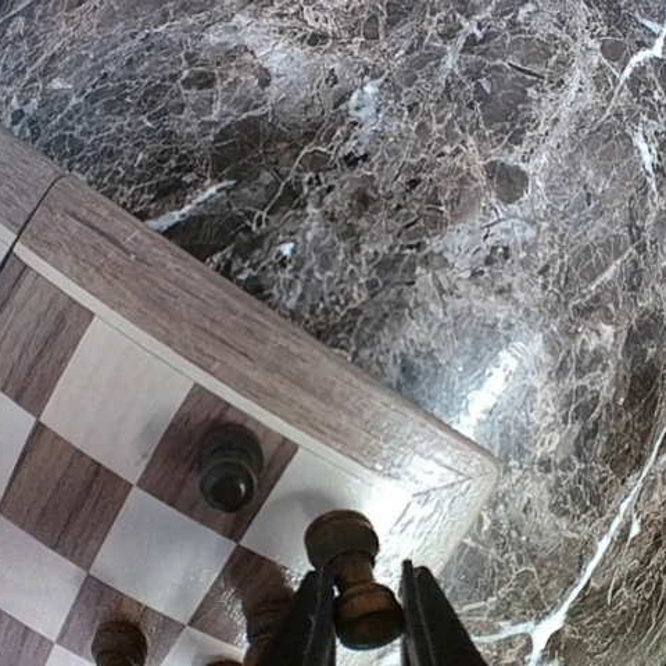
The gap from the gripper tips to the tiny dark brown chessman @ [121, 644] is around 0.069 m.
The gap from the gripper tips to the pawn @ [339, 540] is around 0.012 m.
